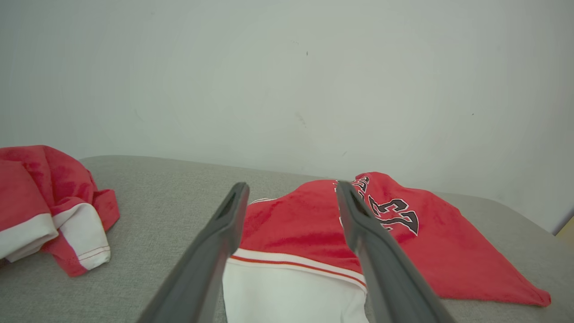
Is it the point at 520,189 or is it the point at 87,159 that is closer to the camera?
the point at 87,159

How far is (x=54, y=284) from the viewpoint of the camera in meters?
0.171

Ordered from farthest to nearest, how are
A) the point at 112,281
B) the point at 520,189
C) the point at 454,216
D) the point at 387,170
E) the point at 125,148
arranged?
1. the point at 520,189
2. the point at 387,170
3. the point at 125,148
4. the point at 454,216
5. the point at 112,281

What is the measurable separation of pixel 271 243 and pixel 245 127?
1.339 ft

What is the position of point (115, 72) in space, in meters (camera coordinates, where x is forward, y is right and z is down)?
(0.502, -0.398, -0.195)

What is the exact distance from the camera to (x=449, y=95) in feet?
2.063

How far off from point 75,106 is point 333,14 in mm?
661

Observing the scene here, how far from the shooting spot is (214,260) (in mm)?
69

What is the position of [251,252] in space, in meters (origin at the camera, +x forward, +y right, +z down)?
(0.223, -0.035, 0.098)

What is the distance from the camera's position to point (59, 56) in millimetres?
472

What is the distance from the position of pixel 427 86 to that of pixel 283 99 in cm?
40.7

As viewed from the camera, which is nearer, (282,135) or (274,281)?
(274,281)

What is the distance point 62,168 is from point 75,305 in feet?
0.512

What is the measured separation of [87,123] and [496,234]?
36.14 inches

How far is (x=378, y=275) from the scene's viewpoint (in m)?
0.062

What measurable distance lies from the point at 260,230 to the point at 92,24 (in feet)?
1.894

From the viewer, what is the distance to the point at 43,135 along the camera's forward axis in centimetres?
53.9

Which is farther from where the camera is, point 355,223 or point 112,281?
point 112,281

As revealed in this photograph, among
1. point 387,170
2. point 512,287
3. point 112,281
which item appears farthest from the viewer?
point 387,170

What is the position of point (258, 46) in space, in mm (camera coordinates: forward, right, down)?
(519, -63, -257)

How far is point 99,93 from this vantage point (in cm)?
51.8

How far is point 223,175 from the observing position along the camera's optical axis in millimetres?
392

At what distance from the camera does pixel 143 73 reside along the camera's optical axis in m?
0.512
